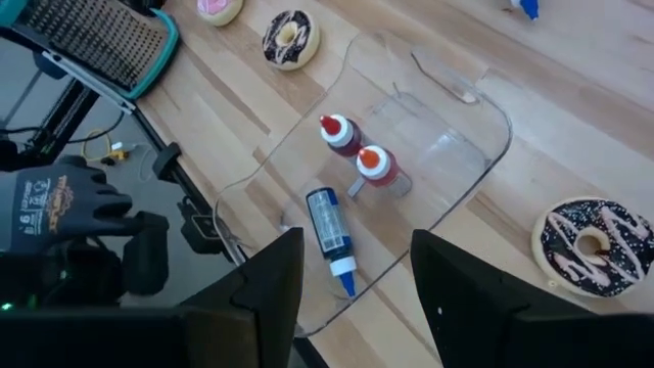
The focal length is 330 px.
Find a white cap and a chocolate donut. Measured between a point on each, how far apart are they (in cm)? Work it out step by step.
White cap: at (343, 265), depth ≈ 35.3 cm
Chocolate donut: at (600, 274), depth ≈ 26.5 cm
Offset in the image plane ≈ 20.2 cm
Depth offset = 35.3 - 26.5 = 8.8 cm
Total distance = √(offset in the image plane² + depth offset²) = √(20.2² + 8.8²) = 22.0 cm
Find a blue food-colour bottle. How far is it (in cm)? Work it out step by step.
Pixel: (334, 239)
Edge pixels: (317, 189), (353, 295)
Apparent span = √((353 - 317)² + (295 - 189)²) = 112 px
True span ≈ 12.3 cm
Depth = focal length · true span / apparent span = 330 · 12.3 / 112 = 36.2 cm
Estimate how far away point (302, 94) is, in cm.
45.1
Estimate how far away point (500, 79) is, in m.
0.352
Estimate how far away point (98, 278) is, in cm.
29.3
